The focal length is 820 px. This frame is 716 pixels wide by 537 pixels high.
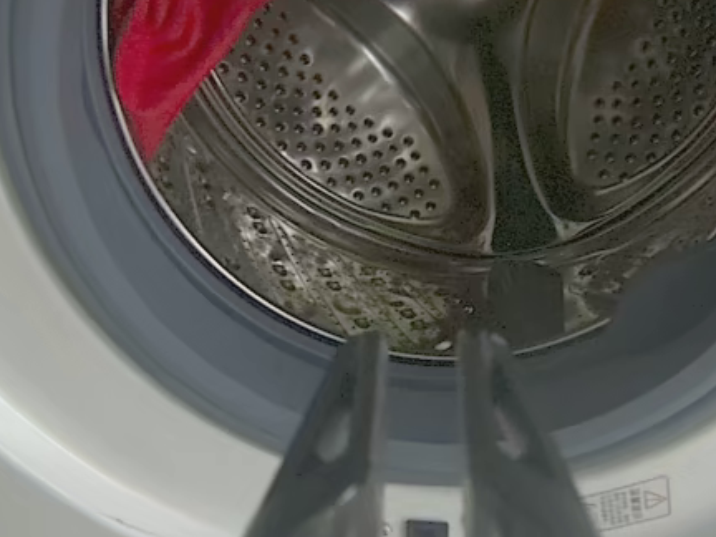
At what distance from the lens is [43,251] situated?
1.211ft

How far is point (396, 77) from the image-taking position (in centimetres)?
70.2

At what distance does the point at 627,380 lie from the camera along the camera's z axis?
14.71 inches

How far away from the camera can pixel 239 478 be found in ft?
1.373

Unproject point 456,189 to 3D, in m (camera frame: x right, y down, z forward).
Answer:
(0.090, -0.072, 0.750)

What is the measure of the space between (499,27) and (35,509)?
48.3 centimetres

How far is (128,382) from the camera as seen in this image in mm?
400

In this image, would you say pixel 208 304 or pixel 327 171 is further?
pixel 327 171

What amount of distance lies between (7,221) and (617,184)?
0.517 m

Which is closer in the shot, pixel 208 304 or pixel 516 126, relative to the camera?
pixel 208 304

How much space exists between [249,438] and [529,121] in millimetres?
415

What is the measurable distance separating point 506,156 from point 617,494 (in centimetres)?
39.8

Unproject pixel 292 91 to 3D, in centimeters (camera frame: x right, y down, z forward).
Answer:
(-5.6, -15.2, 72.6)

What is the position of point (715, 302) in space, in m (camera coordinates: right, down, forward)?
(0.158, 0.015, 0.351)

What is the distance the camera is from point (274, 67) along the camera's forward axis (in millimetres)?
717

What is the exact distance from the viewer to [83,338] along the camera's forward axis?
0.390 meters

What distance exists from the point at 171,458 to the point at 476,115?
1.369 feet

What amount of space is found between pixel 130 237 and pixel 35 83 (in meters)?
0.085

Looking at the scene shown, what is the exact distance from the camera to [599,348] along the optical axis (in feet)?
1.349

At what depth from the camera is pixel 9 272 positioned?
377mm
